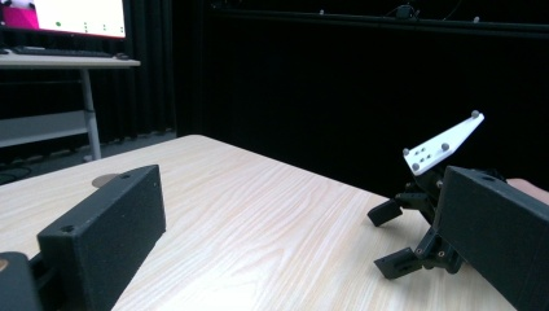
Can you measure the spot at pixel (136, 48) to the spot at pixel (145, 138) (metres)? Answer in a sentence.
That's roughly 0.77 m.
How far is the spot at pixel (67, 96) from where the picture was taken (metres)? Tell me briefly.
Approximately 1.86 m.
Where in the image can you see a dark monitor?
I don't see a dark monitor.
